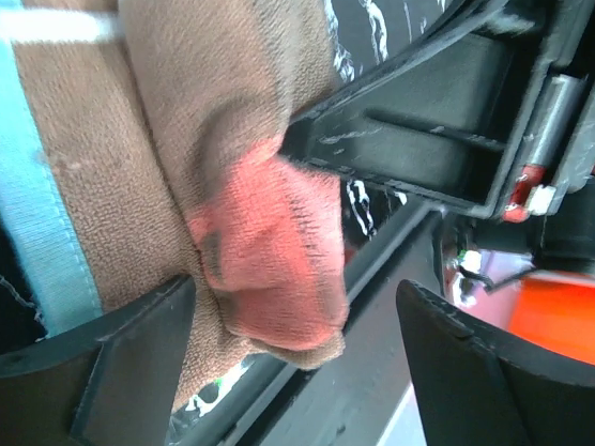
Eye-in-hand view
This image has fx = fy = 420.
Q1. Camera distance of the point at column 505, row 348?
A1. 0.084 m

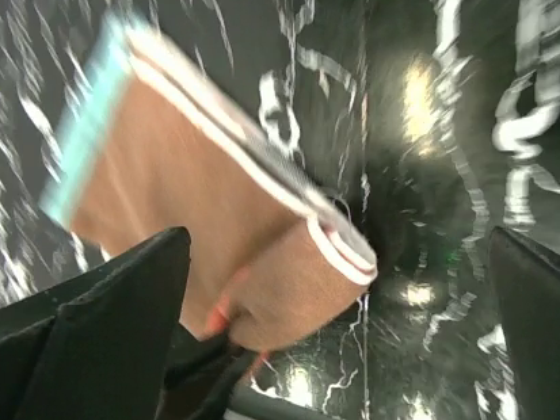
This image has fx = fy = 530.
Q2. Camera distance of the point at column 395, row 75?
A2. 0.246 m

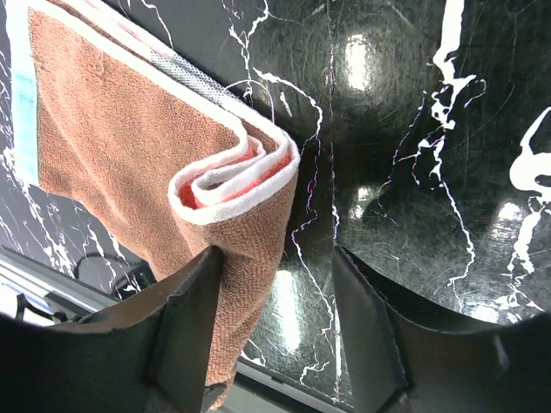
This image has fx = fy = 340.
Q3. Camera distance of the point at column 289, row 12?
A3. 0.134 m

